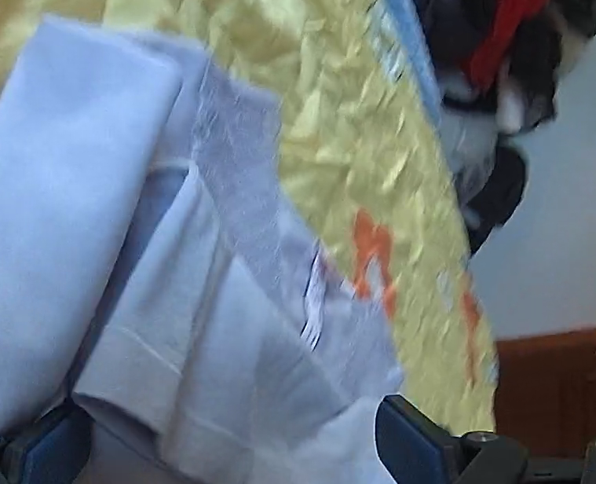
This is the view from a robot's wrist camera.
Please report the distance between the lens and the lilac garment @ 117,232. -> 135 mm
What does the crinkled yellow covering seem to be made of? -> It seems to be made of a shiny, wrinkled fabric.
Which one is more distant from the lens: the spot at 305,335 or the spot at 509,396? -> The spot at 509,396
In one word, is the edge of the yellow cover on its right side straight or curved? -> Curved
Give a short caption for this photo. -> Gripper over pale clothing on a bed
